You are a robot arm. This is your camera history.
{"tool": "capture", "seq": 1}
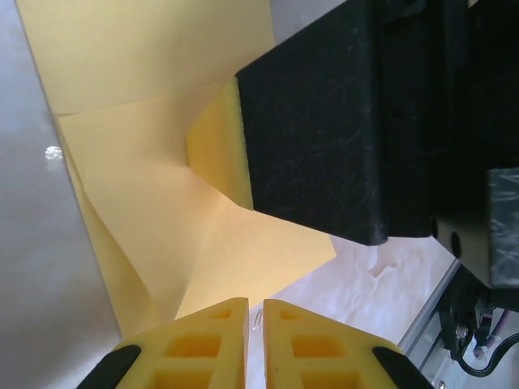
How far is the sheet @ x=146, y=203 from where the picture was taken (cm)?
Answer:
11.0 cm
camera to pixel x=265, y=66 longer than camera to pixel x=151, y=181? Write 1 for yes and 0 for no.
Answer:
0
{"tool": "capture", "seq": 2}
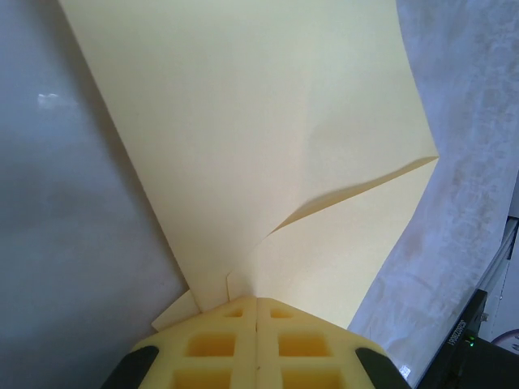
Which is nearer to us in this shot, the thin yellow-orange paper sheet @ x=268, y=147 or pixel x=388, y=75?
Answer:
The thin yellow-orange paper sheet @ x=268, y=147
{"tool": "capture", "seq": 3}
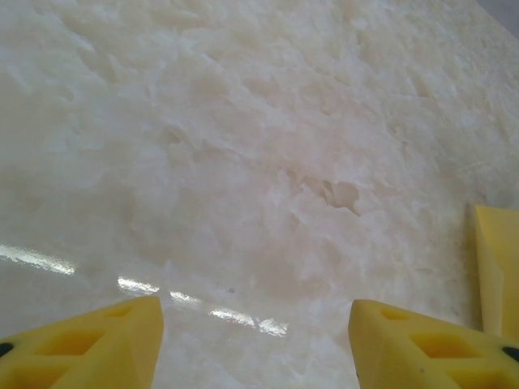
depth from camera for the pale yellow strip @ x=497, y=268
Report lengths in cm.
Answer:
28.7 cm
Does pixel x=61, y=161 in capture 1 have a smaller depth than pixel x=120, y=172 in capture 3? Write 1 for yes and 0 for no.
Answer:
1
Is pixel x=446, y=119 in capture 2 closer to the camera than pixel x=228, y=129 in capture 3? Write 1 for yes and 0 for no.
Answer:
1
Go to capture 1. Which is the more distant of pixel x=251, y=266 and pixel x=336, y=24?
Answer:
Pixel x=251, y=266
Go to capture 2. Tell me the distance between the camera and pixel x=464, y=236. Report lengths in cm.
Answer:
27.3 cm
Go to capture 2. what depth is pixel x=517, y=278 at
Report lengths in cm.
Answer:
55.8 cm
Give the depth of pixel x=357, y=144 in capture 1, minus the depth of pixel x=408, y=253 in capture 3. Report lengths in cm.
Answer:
-22.3 cm
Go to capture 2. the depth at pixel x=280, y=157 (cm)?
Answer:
9.0 cm
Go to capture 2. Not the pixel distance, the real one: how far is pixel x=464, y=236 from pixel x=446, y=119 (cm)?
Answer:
14.3 cm
